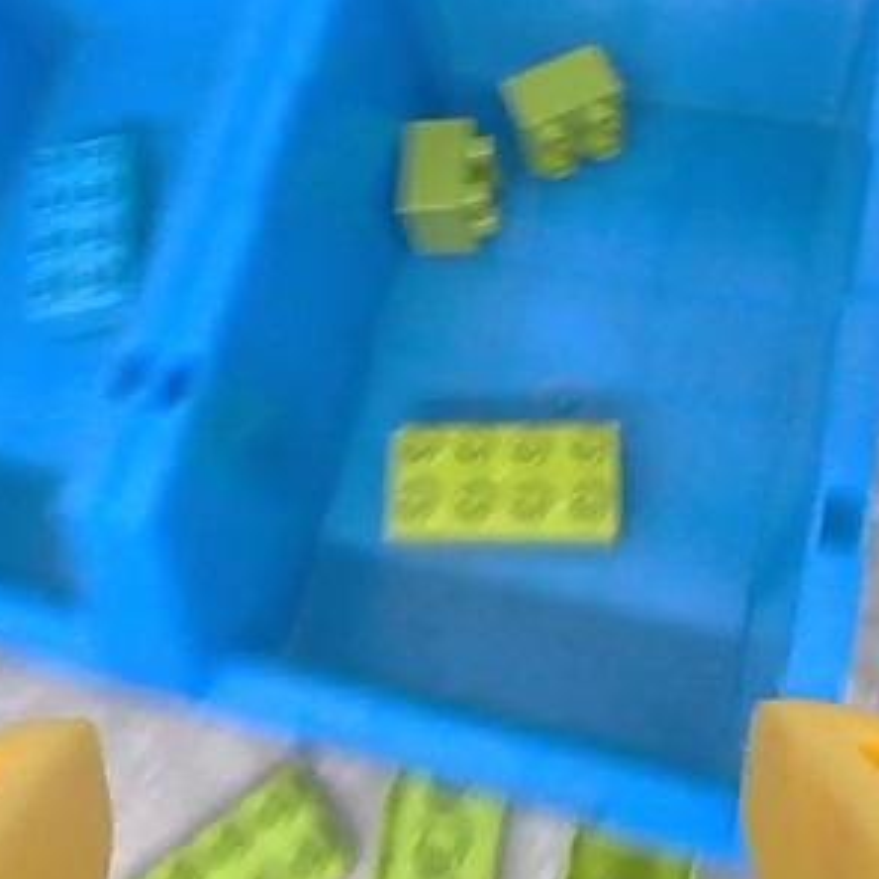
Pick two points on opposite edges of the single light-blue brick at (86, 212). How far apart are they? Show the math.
True span ~ 6.9 cm
Edge pixels: (86, 138), (86, 334)
Span in the image = 334 - 138 = 196 px
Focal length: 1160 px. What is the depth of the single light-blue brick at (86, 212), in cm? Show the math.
Distance = focal length * true span / span in the image = 1160 * 6.9 / 196 = 40.8 cm
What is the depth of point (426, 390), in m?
0.362
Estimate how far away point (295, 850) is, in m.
0.310
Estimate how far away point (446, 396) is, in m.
0.361
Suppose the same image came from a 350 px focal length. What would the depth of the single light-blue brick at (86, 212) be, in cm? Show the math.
Distance = focal length * true span / span in the image = 350 * 6.9 / 196 = 12.3 cm
